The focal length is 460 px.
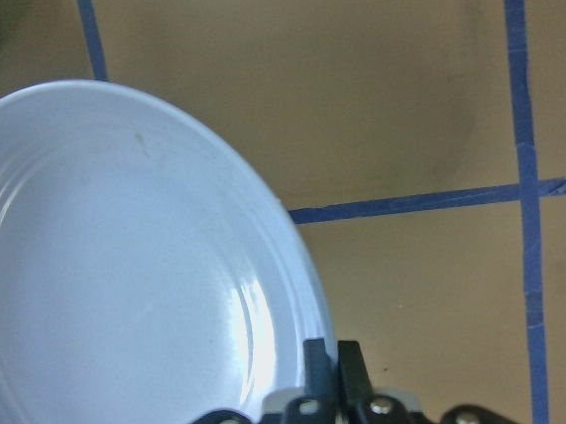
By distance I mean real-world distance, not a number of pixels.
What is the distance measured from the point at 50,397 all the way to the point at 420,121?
0.226 m

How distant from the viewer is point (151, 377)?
0.180 m

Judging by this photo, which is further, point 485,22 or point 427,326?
point 427,326

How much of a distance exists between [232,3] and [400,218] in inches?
6.33

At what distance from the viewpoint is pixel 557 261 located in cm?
25.8

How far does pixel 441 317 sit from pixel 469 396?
0.057m

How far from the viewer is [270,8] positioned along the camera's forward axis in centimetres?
26.1

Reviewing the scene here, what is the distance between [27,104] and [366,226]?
19.1 cm

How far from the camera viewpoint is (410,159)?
0.264m

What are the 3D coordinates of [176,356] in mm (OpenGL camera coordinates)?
(-40, -54, -175)

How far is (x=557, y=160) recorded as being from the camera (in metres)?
0.246

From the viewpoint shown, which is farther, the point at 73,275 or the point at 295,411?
the point at 73,275

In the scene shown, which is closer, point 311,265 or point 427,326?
point 311,265

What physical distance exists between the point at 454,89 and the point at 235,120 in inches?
5.08

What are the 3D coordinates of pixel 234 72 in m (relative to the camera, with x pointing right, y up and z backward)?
(-0.029, 0.084, -0.274)

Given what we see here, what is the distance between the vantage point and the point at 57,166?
0.557 feet

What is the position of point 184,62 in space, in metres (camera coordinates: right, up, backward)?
(-0.060, 0.091, -0.279)

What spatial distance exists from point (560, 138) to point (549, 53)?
4.5cm

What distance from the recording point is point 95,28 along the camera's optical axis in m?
0.286

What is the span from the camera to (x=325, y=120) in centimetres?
27.0

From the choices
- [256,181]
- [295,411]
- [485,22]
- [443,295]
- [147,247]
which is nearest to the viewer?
[295,411]

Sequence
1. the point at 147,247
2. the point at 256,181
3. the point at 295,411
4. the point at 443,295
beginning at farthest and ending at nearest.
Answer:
the point at 443,295
the point at 147,247
the point at 256,181
the point at 295,411

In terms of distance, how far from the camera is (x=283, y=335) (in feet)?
0.499
